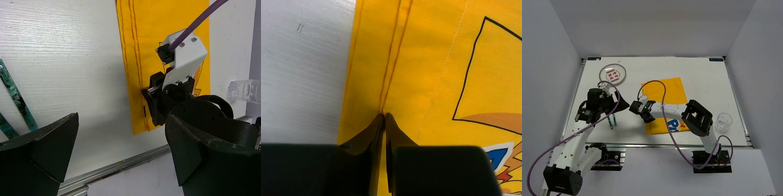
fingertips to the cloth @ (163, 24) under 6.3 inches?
no
